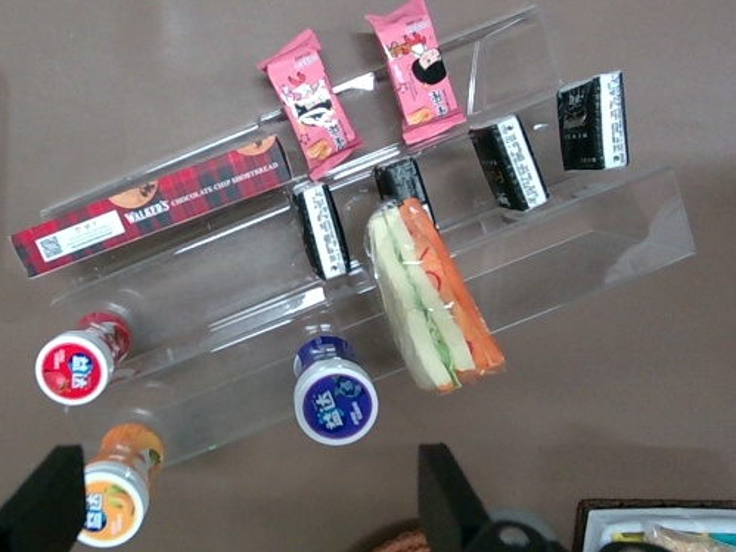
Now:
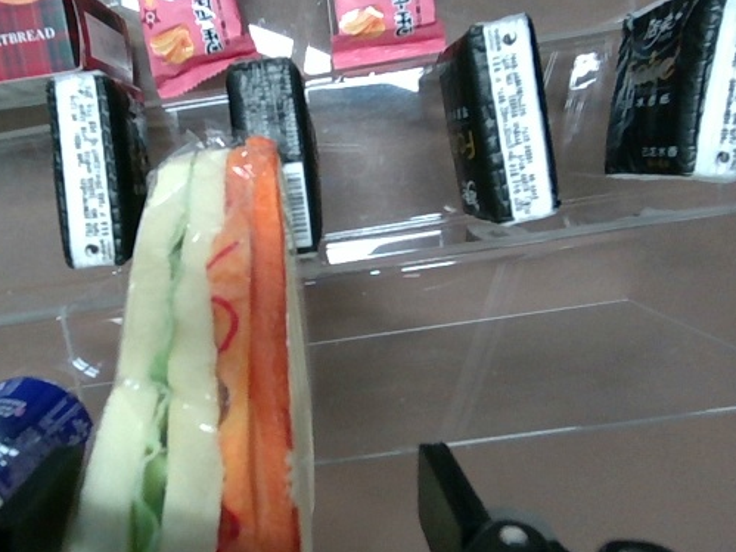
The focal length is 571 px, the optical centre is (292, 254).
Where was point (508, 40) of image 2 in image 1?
[509, 128]
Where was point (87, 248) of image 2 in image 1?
[332, 268]
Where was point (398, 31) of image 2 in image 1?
[439, 116]
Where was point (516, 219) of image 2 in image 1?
[530, 207]
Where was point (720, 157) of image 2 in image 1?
[615, 158]
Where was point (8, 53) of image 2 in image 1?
[255, 180]
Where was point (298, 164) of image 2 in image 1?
[425, 205]
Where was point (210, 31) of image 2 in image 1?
[338, 138]
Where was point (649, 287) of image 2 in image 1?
[602, 220]
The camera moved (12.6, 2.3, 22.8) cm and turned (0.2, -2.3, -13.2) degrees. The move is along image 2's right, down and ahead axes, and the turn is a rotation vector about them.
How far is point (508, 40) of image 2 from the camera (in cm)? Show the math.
In image 1: (509, 128)
Lens distortion: small
Corrected for the turn = (509, 128) rotated by (-0.2, 2.3, 13.2) degrees = (559, 184)
Shift in y = 184 - 40 = 144 px
Pixels from centre = 184 - 254 = -70 px
Depth = (focal length · move down - pixels from centre · move ahead) / shift = (571 · 2.3 - (-70) · 22.8) / 144 = (1313.3 - (-1596)) / 144 = 2909.3 / 144 = 20.2 cm
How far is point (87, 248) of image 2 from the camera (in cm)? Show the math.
In image 1: (332, 268)
Lens distortion: small
Corrected for the turn = (332, 268) rotated by (-0.2, 2.3, 13.2) degrees = (350, 281)
Shift in x = 350 - 87 = 263 px
Pixels from centre = 350 - 292 = 58 px
Depth = (focal length · move right - pixels from centre · move ahead) / shift = (571 · 12.6 - 58 · 22.8) / 263 = (7194.6 - 1322.4) / 263 = 5872.2 / 263 = 22.3 cm
